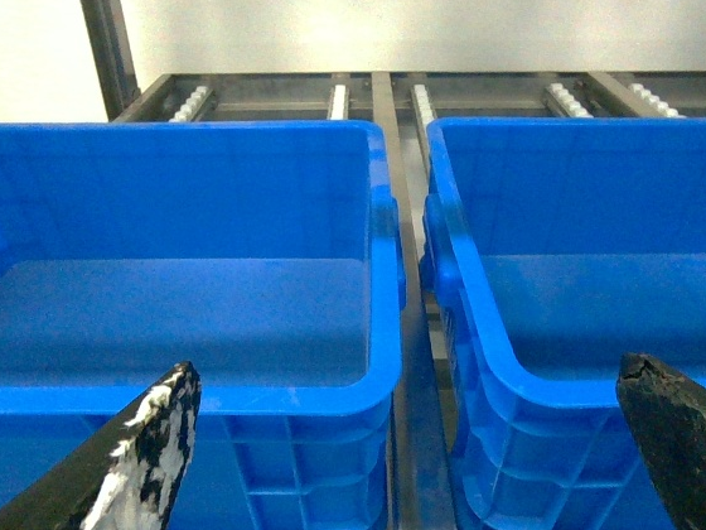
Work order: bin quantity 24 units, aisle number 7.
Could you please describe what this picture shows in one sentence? Two empty blue plastic bins sit side by side in front of a rack with metal rails and pale rollers, with dark gripper fingers visible at the lower edges.
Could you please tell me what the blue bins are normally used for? Storing and carrying items.
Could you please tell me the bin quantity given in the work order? The bin quantity given in the work order is 24 units.
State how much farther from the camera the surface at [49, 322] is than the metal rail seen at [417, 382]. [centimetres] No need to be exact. 9 cm
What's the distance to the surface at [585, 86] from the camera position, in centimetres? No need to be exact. 104 cm
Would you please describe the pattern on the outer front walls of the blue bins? The outer front walls have a grid of raised ribs.
